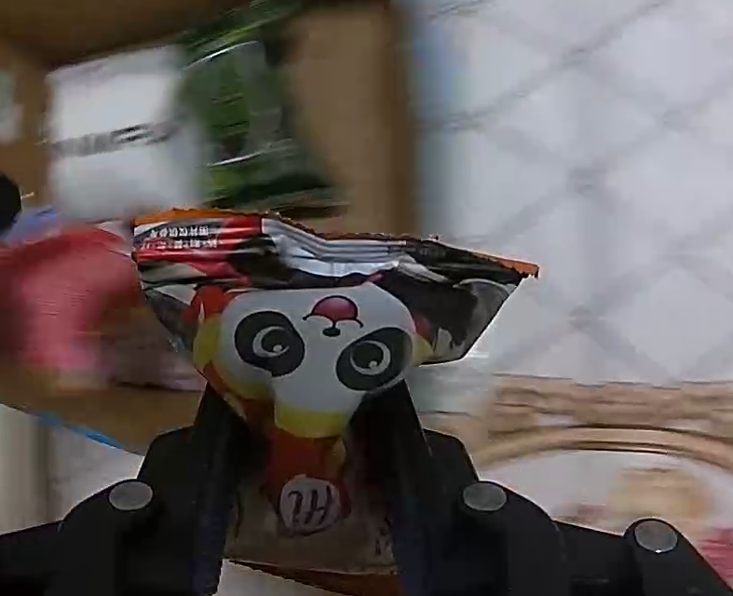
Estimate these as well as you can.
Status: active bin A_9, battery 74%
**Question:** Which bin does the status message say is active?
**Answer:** Bin A_9.

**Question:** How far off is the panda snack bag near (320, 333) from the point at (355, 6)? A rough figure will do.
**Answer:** 0.27 m

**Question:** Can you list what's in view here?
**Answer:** There is a panda packet held in a black gripper, a cardboard box holding green, white and pinkish-red items, and a pale surface with a diamond pattern.

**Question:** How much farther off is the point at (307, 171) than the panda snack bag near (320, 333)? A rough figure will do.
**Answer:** 0.20 m

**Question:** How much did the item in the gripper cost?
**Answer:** Can't tell from the photo.

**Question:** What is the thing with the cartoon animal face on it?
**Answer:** It is a shiny snack-style packet printed with a cartoon panda.

